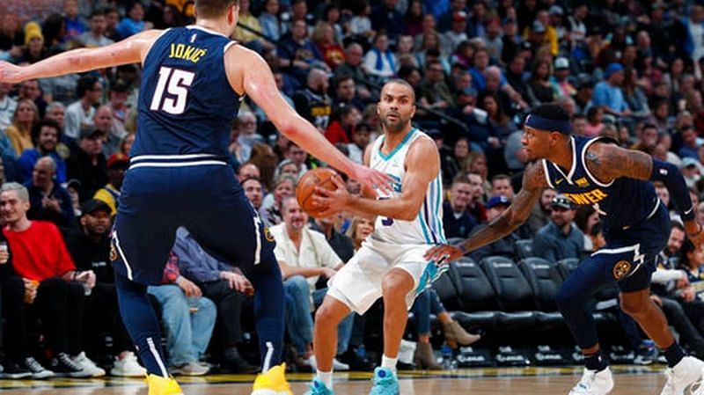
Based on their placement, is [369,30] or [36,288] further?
[369,30]

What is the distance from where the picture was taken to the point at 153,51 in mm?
6230

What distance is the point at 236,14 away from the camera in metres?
6.39

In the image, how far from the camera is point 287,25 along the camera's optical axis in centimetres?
1819

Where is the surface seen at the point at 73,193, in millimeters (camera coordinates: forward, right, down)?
(12508, -2837, -45)

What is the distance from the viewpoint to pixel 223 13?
627 centimetres

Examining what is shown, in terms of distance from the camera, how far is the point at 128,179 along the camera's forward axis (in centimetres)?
614

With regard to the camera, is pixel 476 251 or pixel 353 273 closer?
pixel 353 273

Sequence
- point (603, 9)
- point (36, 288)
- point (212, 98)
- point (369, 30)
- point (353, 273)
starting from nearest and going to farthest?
point (212, 98)
point (353, 273)
point (36, 288)
point (369, 30)
point (603, 9)

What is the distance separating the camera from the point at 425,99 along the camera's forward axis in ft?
58.6

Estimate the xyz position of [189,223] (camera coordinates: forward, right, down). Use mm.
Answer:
(6094, -806, 127)

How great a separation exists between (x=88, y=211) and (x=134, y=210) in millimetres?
5274

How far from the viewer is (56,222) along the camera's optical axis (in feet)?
38.2

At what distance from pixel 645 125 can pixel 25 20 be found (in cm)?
938

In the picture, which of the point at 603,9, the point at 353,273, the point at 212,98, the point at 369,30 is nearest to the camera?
the point at 212,98

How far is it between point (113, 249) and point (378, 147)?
2.68 meters

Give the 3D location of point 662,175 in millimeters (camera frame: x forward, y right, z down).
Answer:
(8305, 2098, -149)

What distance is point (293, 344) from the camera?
11688 millimetres

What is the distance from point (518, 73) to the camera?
782 inches

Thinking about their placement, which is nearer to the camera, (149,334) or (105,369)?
(149,334)

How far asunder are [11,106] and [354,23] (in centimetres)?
718

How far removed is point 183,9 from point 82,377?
690cm

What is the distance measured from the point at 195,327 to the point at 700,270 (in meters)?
6.33
